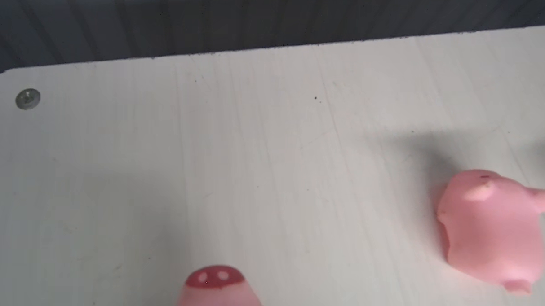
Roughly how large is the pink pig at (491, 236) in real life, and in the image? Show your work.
Physical size ≈ 3.9 cm
Edges: (477, 278), (511, 179)
Size in pixels = √((511 - 477)² + (278 - 179)²) = 105 px
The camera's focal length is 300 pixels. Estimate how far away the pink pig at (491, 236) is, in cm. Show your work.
Distance from the camera = focal length × physical size / size in pixels = 300 × 3.9 / 105 = 11.1 cm
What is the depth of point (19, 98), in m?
0.155
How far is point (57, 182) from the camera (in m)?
0.140
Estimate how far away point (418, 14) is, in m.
0.504
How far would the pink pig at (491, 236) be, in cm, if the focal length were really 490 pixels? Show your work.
Distance from the camera = focal length × physical size / size in pixels = 490 × 3.9 / 105 = 18.2 cm
